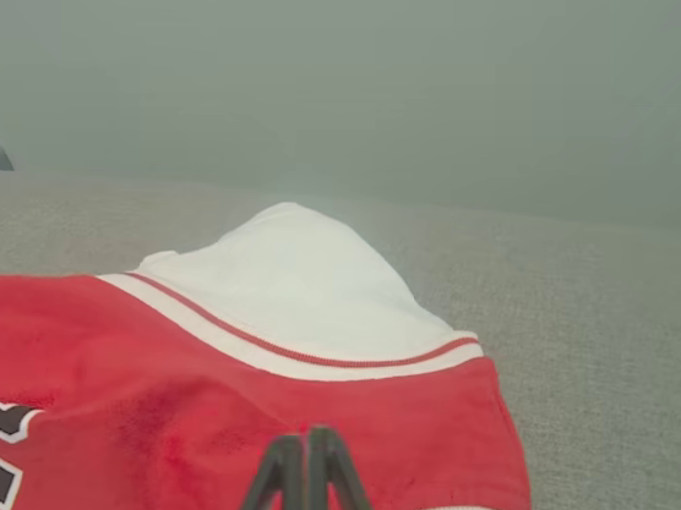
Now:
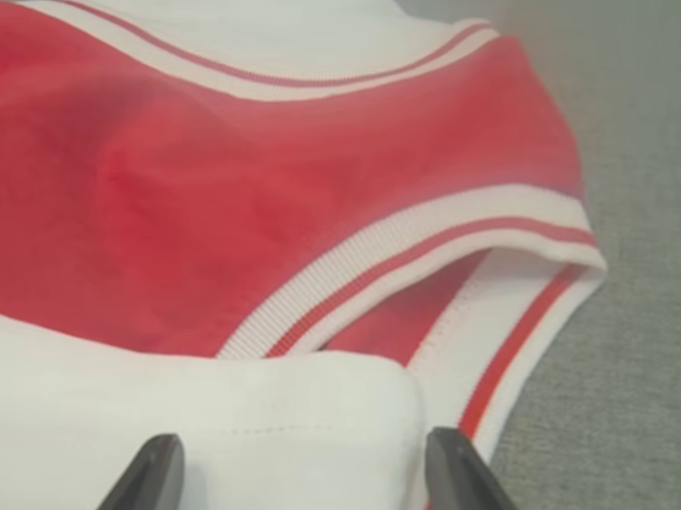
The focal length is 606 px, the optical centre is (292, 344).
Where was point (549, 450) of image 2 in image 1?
out of view
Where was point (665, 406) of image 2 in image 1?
out of view
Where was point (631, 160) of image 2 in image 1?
[581, 468]
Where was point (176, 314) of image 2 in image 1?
out of view
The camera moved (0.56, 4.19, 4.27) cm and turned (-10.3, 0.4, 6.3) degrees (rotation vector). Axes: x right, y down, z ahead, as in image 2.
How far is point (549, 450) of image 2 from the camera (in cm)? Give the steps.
In image 1: out of view, so can't triangulate
Depth ≈ 11.1 cm
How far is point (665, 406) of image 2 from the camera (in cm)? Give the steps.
In image 1: out of view, so can't triangulate
Depth ≈ 11.3 cm
